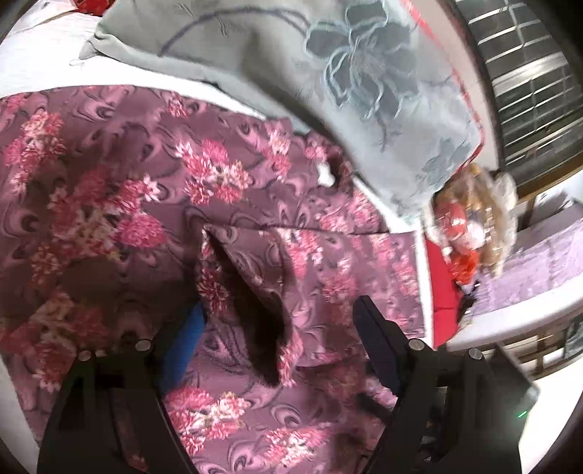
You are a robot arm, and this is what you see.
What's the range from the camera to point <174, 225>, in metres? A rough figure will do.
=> I'd say 0.12 m.
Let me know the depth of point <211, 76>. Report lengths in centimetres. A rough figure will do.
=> 16 cm from the camera.
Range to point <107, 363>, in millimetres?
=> Depth: 51 mm.
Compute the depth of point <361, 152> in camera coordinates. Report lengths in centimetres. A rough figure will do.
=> It's roughly 24 cm from the lens.
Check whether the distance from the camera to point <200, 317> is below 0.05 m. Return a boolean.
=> False
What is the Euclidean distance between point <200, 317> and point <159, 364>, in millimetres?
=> Around 37 mm, point to point.
